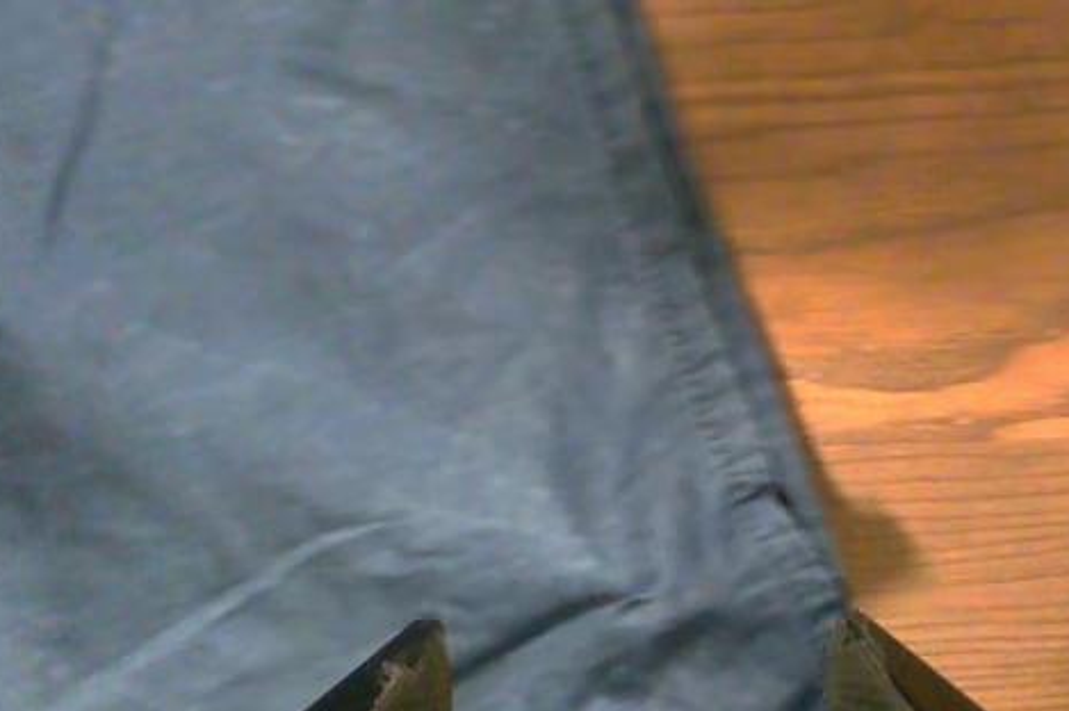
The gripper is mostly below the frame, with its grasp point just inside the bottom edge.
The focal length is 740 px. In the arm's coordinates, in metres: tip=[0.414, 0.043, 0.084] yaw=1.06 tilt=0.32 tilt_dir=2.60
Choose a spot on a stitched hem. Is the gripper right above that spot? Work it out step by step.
Stitched hem: at (696, 390)
Going straight down, the gripper lands at: (631, 505)
Error right in the image ≈ 0.016 m
Error up in the image ≈ 0.029 m
Image right, in the arm's axes = (cos(yaw), sin(yaw)) = (cos(1.06), sin(1.06)) = (0.489, 0.872)
Image up, in the arm's axes = (-sin(yaw), cos(yaw)) = (-0.872, 0.489)
Move = error right * image right + error up * image up = 0.016 * (0.489, 0.872) + 0.029 * (-0.872, 0.489) = (-0.017, 0.028) m
Goal = tip + move = (0.414, 0.043) + (-0.017, 0.028) = (0.397, 0.071) m
Length of the move = sqrt((-0.017)^2 + 0.028^2) = 0.033 m
Lined up (within 0.02 m)? 0.033 >= 0.02, so no
